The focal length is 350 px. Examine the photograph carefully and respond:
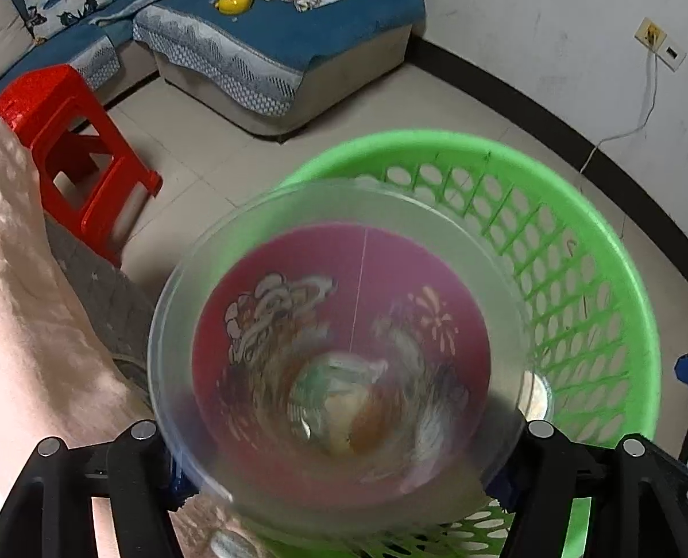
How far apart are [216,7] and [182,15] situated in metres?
0.11

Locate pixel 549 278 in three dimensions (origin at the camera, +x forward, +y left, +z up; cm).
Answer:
(24.2, -15.9, 0.0)

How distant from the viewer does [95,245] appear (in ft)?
2.37

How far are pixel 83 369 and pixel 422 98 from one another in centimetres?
132.2

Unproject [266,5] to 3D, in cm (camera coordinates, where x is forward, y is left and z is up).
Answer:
(79.7, 22.5, 80.8)

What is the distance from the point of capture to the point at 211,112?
1070 millimetres

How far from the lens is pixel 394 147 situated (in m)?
0.20

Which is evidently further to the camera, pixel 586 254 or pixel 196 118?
pixel 196 118

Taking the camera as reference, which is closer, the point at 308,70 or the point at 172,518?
the point at 172,518

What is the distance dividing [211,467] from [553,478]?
74 millimetres

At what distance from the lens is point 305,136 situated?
3.418ft

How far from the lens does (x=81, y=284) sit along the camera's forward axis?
14.33 inches

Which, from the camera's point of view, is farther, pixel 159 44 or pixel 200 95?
pixel 200 95

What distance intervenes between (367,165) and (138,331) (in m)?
0.47

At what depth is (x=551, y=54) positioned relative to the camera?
85.3cm

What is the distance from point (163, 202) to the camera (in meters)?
0.91

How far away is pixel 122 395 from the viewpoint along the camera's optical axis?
0.501ft

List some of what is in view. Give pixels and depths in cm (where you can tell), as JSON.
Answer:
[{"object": "red stool", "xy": [68, 143], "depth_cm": 75.7}, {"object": "blue sofa", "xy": [282, 22], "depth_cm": 76.1}, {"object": "red printed sleeve", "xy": [339, 355]}]
